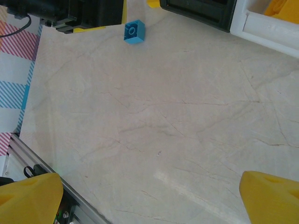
the white container at (266,28) depth from viewpoint (mm):
184
the blue lego at (134,32) camera range (mm):
319
the spot at pixel (173,172) range from camera (mm):
280
depth offset the spot at pixel (28,64) relative to the spot at pixel (140,188) (mm):
309
distance camera to the spot at pixel (109,169) (mm):
358
3D dist the blue lego at (134,32) to the white container at (266,28) (mm):
203
front-most of the spot at pixel (244,142), the spot at pixel (151,17):
spot at pixel (244,142)
camera depth of the spot at pixel (146,208) (mm):
302
